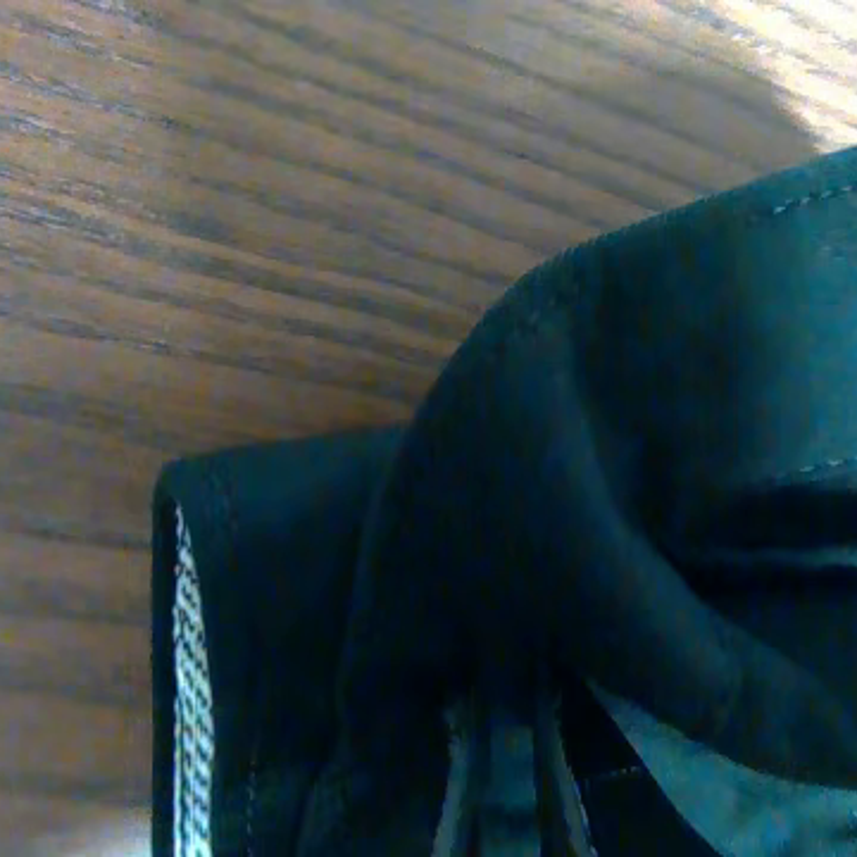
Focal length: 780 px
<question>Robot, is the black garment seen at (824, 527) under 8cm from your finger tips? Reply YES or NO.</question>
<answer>YES</answer>
